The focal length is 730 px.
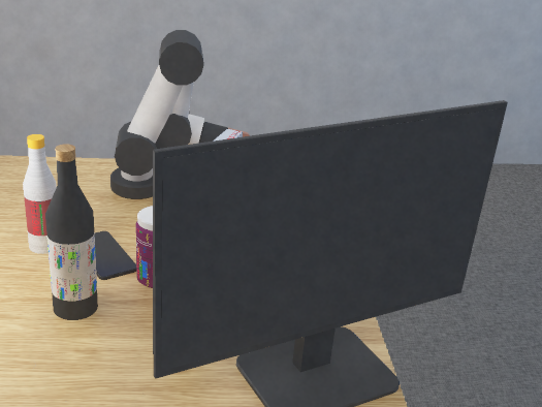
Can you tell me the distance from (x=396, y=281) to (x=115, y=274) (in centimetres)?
52.6

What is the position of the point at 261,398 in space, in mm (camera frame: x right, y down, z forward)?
(-14, 290, 1076)

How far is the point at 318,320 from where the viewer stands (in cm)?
108.3

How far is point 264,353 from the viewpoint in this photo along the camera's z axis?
1.164 meters

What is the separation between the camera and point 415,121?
3.269ft

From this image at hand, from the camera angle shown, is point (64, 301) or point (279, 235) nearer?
point (279, 235)

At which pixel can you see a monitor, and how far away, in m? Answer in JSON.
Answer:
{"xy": [313, 248], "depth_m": 1.010}

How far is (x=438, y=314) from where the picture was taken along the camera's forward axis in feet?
9.313

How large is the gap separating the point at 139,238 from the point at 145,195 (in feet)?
1.156

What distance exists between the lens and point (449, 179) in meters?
1.082

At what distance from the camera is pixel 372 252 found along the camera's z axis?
3.519ft

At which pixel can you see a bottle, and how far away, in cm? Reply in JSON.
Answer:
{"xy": [37, 193], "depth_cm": 133.0}

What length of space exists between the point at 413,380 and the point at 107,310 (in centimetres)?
151.3

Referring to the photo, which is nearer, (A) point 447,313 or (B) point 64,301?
(B) point 64,301

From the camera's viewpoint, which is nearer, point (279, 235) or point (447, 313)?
point (279, 235)

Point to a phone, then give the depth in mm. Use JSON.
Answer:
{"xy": [112, 257], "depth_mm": 1383}

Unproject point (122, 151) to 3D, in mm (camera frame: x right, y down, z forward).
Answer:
(-323, -113, 1567)

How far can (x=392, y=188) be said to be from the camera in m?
1.033

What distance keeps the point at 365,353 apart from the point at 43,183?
657 millimetres

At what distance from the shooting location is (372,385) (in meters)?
1.118
